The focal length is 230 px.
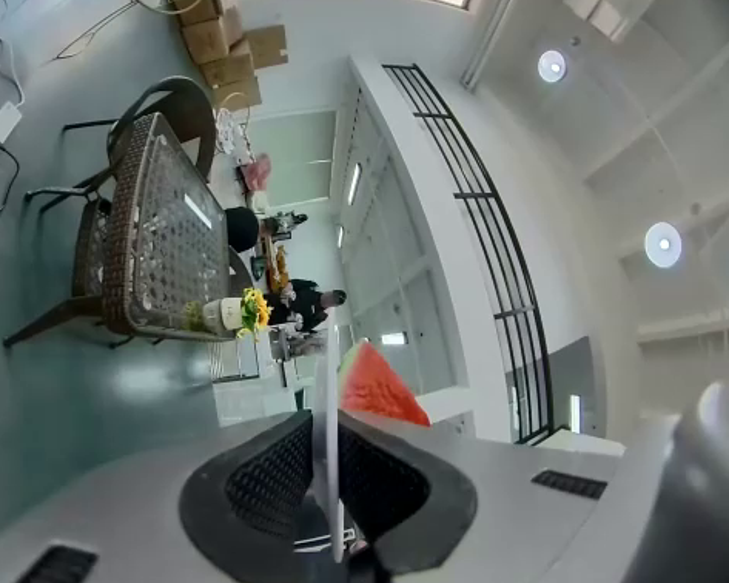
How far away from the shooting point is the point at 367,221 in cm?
487.3

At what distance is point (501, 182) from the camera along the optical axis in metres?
2.985

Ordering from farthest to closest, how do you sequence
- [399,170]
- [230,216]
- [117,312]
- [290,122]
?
[290,122], [399,170], [230,216], [117,312]

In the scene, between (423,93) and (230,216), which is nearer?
(230,216)

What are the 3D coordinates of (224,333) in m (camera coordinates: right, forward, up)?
(-0.505, 0.737, -0.156)

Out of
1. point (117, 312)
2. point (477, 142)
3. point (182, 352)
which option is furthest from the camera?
point (477, 142)

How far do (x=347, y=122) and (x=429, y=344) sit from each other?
4.631 meters

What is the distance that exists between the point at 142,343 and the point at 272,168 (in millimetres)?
5447

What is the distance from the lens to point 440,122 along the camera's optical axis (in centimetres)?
301.9

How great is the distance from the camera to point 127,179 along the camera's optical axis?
316mm

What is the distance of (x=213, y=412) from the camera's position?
4.920 ft

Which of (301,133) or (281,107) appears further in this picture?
(301,133)

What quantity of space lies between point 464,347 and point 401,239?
1.977 m

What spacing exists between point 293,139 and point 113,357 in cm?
526.3

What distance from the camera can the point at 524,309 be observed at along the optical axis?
2.522m

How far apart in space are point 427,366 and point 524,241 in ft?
7.045

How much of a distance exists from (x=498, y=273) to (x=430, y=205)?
109.7 cm

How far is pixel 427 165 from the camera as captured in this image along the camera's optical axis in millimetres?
2544

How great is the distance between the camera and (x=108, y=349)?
652mm

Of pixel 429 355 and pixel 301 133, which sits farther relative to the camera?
pixel 301 133

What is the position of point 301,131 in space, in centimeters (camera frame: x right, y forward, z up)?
(-121.8, 429.4, 343.7)

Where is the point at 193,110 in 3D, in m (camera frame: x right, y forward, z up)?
(-0.691, 0.681, 0.803)

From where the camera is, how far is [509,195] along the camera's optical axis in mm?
2948
